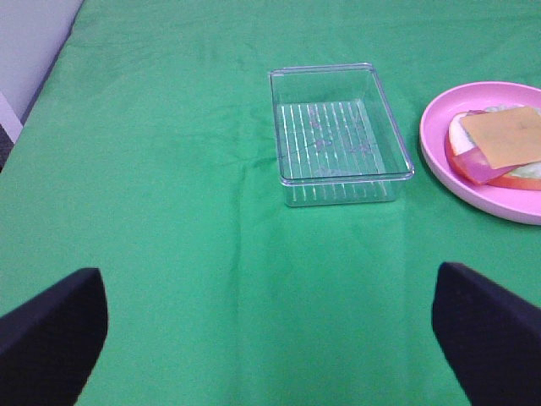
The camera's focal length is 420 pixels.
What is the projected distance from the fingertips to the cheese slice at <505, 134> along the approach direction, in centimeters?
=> Along the tool axis, the cheese slice at <505, 134> sits beyond the tool tip by 35.6 cm.
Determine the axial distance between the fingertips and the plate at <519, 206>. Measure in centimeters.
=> Along the gripper's pointing direction, the plate at <519, 206> lies ahead of the fingertips by 29.5 cm.
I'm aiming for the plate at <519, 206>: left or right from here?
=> The plate at <519, 206> is positioned to the gripper's right.
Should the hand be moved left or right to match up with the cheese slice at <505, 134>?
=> For alignment with the cheese slice at <505, 134>, the direction of travel is right.
